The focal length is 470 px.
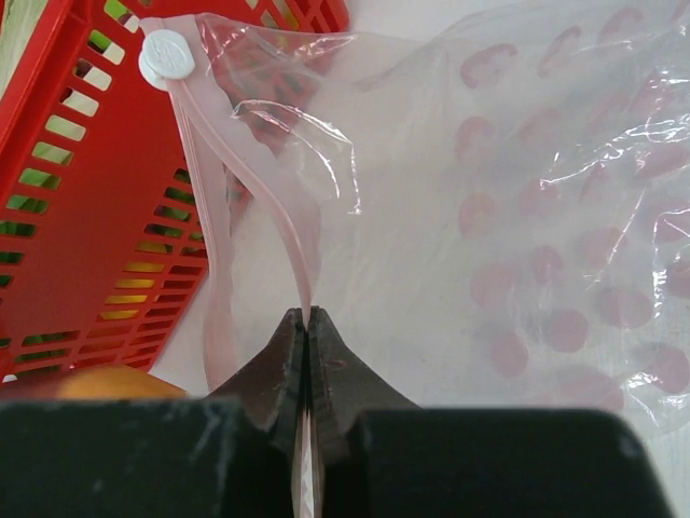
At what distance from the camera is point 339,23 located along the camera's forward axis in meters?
0.386

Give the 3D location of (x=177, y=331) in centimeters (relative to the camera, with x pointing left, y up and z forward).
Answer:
(16.7, -7.1, 44.3)

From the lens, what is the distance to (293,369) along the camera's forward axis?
94mm

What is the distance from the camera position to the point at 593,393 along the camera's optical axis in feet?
0.977

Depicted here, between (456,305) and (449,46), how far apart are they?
0.648 feet

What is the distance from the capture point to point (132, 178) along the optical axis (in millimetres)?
292

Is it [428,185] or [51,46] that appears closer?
[51,46]

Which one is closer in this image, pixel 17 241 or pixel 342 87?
pixel 17 241

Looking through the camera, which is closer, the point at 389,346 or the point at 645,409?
the point at 645,409

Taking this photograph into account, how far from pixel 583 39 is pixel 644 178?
4.16 inches

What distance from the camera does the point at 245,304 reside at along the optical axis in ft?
1.288

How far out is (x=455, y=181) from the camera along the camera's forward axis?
1.144ft

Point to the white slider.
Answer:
[164,54]

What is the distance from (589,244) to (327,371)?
270 millimetres

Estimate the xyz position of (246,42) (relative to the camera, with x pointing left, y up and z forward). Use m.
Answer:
(0.070, 0.152, 0.316)

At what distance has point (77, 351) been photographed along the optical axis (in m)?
0.337

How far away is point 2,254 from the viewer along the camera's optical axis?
24.7 cm
